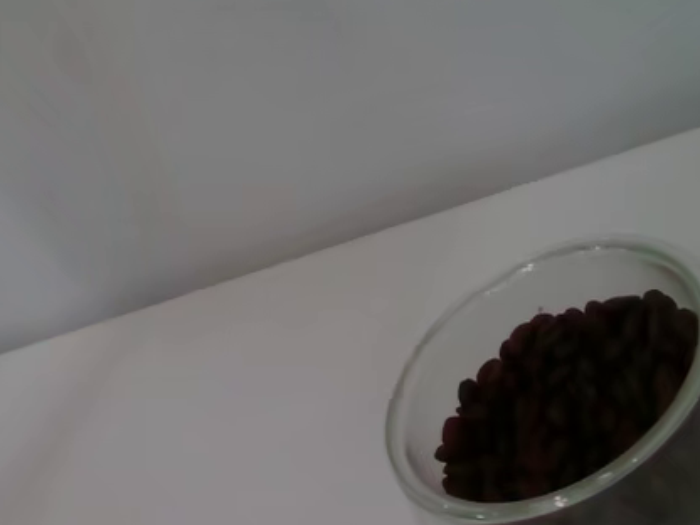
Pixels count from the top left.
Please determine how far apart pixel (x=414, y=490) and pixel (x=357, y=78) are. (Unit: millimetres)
254
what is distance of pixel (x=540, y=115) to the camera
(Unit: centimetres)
45.0
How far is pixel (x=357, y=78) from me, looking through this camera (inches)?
18.1
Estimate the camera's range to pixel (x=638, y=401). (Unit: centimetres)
24.6
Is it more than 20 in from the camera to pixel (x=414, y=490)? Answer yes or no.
No.
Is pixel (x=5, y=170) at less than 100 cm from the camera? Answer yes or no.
Yes.
